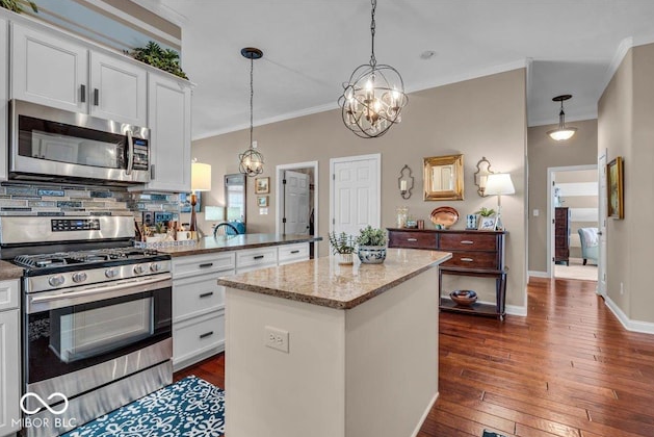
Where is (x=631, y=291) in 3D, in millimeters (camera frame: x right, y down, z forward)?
(3211, 773, 3532)

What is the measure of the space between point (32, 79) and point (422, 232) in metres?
3.88

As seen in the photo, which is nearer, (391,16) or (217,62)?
(391,16)

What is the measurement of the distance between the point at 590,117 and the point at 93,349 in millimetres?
7576

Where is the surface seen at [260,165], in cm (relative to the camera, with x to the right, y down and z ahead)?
(-94, -74, 474)

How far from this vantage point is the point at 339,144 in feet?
18.0

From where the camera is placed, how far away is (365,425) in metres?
1.33

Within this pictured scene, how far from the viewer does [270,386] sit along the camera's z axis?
4.54 feet

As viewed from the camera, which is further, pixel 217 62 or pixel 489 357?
pixel 217 62

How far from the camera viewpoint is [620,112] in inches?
154

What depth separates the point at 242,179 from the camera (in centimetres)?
669

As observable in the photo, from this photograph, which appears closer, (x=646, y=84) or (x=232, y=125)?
(x=646, y=84)

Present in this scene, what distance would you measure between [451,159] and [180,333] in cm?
368

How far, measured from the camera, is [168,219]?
3088 mm

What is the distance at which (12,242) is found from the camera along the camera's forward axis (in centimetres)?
213

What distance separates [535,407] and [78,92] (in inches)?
144

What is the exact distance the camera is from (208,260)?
270 centimetres

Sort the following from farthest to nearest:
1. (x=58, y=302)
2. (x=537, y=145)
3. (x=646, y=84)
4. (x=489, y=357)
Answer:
(x=537, y=145) > (x=646, y=84) > (x=489, y=357) > (x=58, y=302)

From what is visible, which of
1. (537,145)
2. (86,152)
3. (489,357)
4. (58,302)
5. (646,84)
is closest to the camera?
(58,302)

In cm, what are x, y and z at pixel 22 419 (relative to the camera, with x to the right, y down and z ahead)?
(-157, 104, 173)

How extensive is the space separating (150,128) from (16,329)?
1645mm

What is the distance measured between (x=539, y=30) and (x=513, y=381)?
3238mm

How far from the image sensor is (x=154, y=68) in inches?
108
